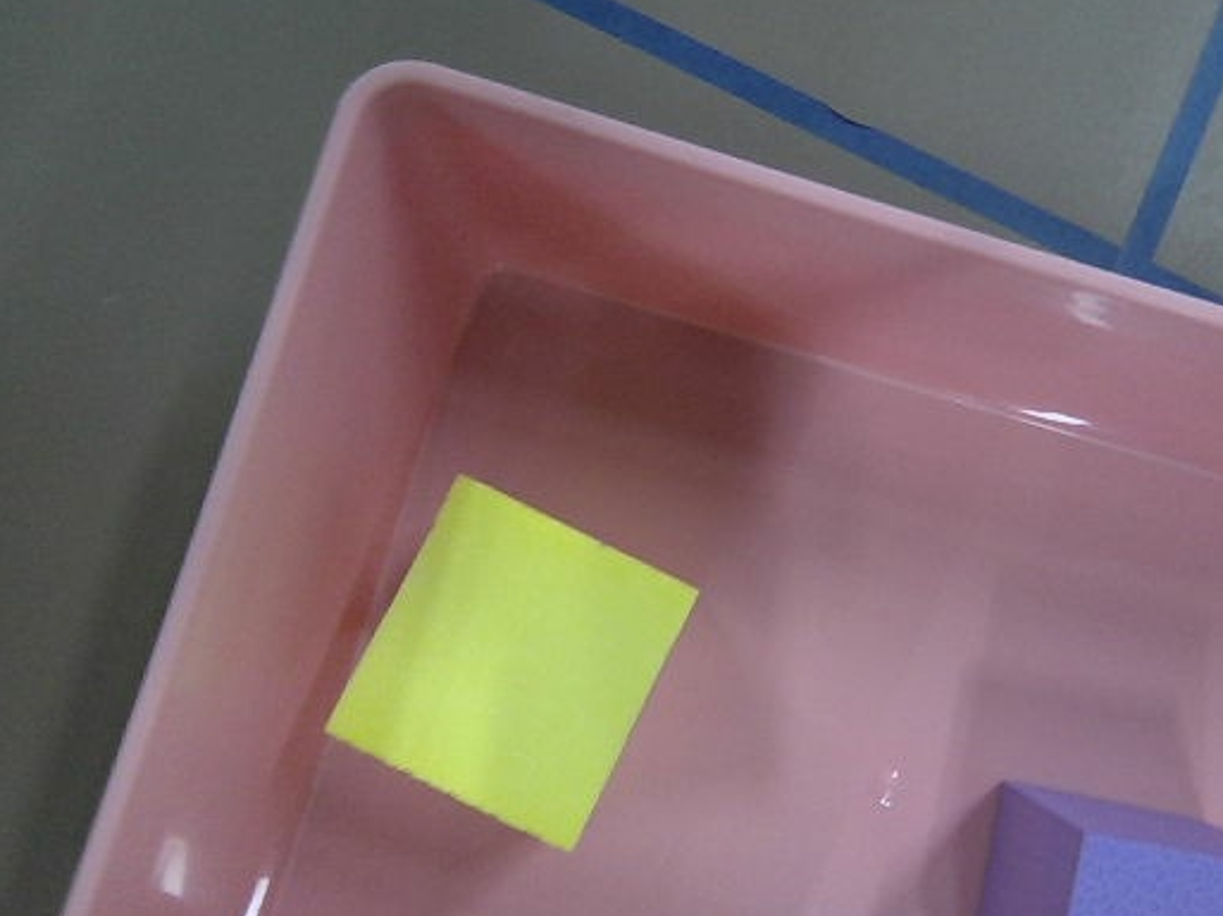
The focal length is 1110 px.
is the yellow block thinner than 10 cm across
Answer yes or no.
Yes

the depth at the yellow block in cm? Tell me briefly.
Around 25.0 cm.

